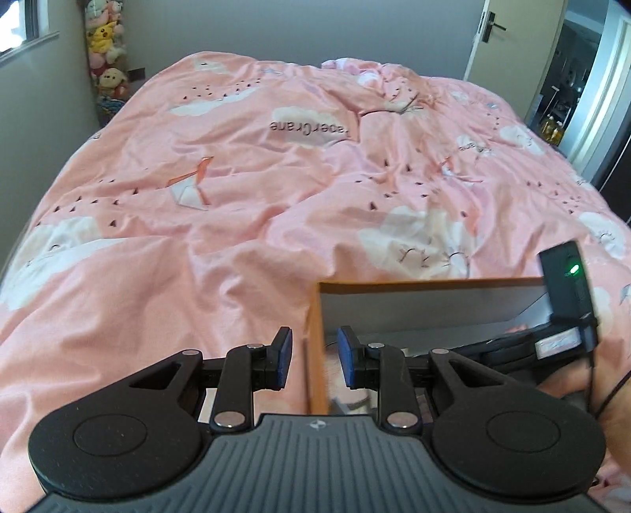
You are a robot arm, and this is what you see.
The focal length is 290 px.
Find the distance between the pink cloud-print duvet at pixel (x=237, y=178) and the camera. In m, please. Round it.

Around 0.44 m.

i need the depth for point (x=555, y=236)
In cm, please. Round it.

I'd estimate 40 cm.

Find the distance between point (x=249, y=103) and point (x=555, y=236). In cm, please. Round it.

Just about 66 cm.

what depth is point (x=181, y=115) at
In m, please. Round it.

The depth is 0.56 m.

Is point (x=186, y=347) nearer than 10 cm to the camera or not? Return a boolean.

false

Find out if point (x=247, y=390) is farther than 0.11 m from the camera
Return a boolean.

false

